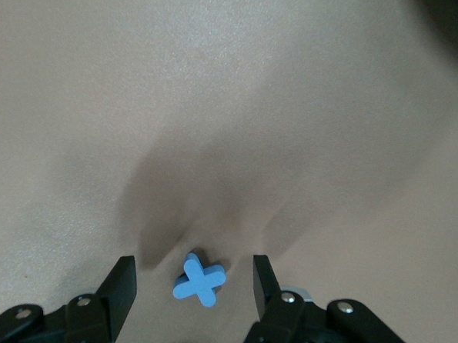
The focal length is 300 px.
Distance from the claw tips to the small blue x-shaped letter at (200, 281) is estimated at 0.8 cm.
